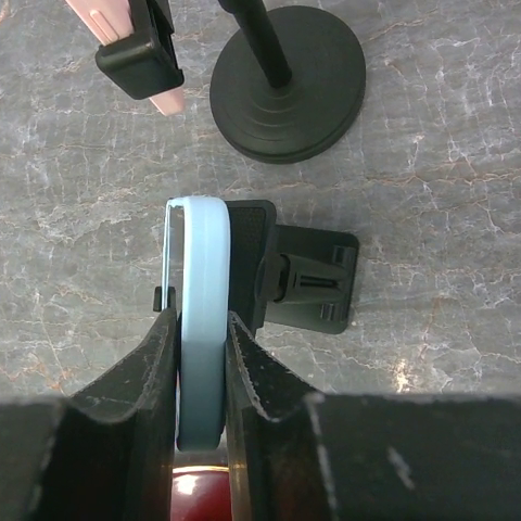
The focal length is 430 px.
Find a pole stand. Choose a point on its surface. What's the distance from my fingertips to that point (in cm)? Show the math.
Where the fingertips would meet: pixel (202, 320), depth: about 14.9 cm
Pole stand: pixel (292, 122), depth: about 29.5 cm
Forward = object depth - fingertip depth = 29.5 - 14.9 = 14.6 cm
Right of the fingertips: about 6.1 cm
Down from the fingertips: about -11.8 cm
Total distance = sqrt(forward^2 + right^2 + down^2) = sqrt(14.6^2 + 6.1^2 + (-11.8)^2) = 19.7 cm
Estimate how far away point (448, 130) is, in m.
0.275
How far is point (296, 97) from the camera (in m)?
0.293
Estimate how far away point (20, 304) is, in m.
0.390
